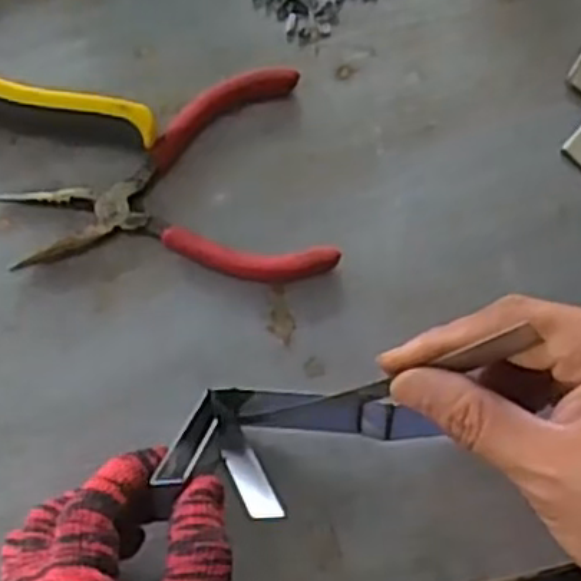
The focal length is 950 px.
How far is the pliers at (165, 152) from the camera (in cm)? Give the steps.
Edges: (0, 196), (340, 256)
Actual size parallel to the image plane ≈ 16.3 cm
Size in pixels = √((340 - 0)² + (256 - 196)²) = 345 px
Depth = focal length × actual size / size in pixels = 950 × 16.3 / 345 = 44.9 cm
